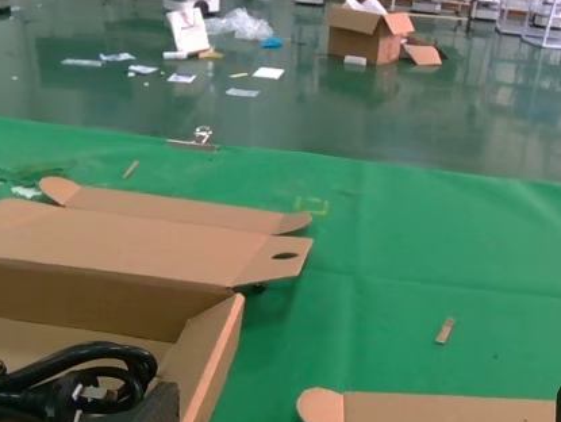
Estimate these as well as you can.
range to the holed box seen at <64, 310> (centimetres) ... 43
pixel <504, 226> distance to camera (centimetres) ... 59
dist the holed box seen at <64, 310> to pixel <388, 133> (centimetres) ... 269
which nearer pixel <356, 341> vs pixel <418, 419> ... pixel <418, 419>
